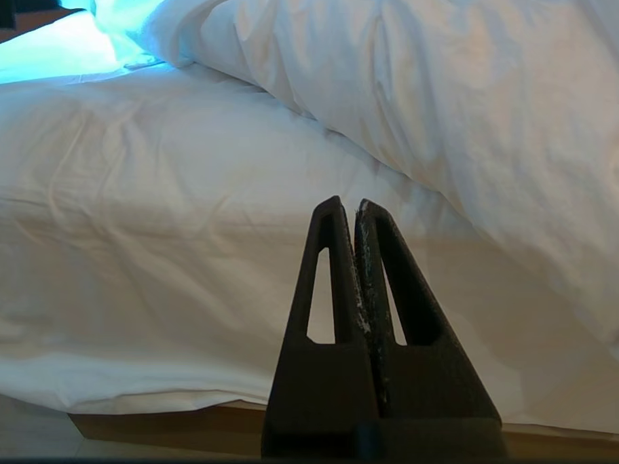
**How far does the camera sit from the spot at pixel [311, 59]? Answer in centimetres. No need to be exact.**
37 cm

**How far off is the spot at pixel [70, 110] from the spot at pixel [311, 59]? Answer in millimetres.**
268 mm

